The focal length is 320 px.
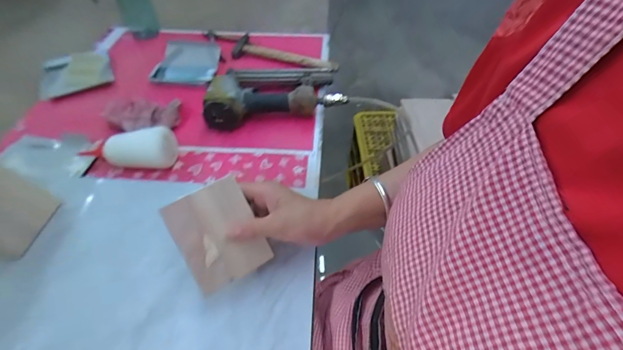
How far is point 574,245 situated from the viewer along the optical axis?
0.457ft

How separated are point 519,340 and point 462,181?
9.0cm

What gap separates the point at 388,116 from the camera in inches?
46.57

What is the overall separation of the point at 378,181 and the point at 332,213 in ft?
0.245

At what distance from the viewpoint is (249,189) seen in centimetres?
38.2

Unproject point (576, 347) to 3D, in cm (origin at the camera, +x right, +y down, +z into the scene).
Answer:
(10.6, 6.9, 12.9)

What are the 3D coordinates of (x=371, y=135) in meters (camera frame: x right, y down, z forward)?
(0.207, -0.137, 1.122)

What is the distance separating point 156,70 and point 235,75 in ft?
0.622

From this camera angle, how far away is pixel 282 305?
36.8 centimetres

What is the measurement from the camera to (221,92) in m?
0.550

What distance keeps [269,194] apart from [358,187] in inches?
4.23

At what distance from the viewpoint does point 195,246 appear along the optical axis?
34.9 cm

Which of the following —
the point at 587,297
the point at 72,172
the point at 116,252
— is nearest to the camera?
the point at 587,297

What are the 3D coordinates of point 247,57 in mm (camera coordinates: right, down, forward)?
(-147, -270, 738)

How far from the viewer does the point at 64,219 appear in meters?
0.439

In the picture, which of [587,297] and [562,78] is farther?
[562,78]

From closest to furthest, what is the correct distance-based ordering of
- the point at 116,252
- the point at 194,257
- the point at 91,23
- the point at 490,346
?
the point at 490,346, the point at 194,257, the point at 116,252, the point at 91,23

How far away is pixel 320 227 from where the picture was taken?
0.362 m

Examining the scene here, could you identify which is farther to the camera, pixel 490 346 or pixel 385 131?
pixel 385 131

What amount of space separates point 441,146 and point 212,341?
0.990ft

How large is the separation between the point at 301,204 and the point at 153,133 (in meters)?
0.293

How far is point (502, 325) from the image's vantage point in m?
0.152

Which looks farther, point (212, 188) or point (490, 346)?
point (212, 188)
